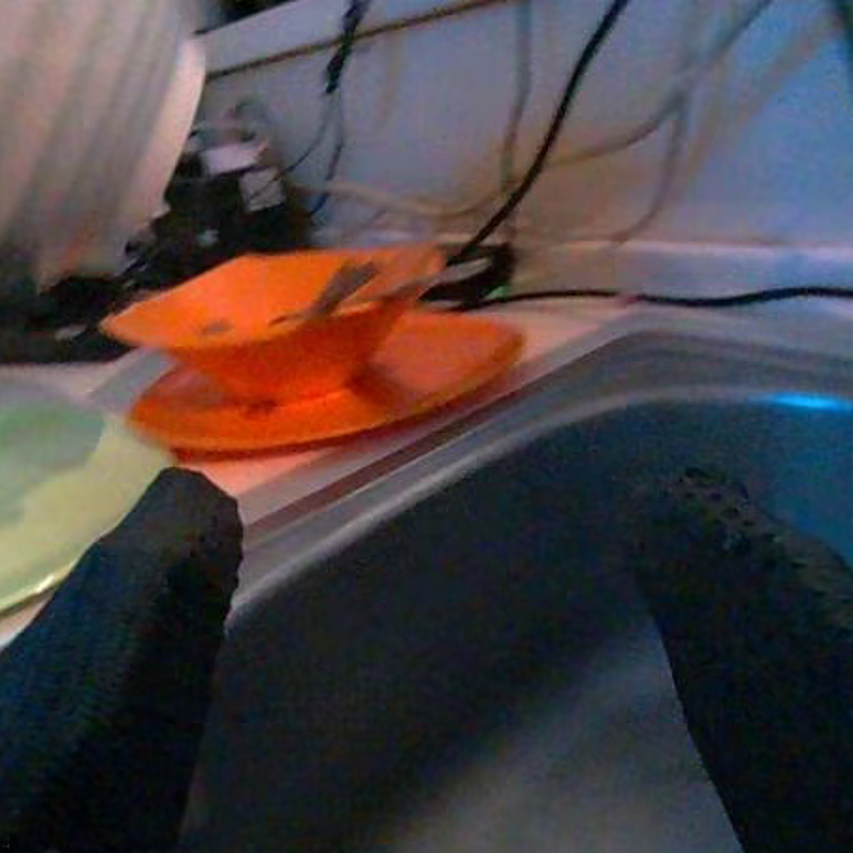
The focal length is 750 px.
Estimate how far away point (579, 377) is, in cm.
41.8
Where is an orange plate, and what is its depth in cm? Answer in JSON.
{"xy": [437, 356], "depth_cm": 44.0}
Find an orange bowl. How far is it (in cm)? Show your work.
Location: (317, 353)
Edge pixels: (118, 337), (396, 319)
Apparent size = sqrt((396 - 118)^2 + (337 - 319)^2) = 279 px
Actual size: about 15.6 cm
Distance from the camera = focal length * actual size / apparent size = 750 * 15.6 / 279 = 41.9 cm
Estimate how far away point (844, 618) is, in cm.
6.7
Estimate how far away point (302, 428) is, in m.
0.394
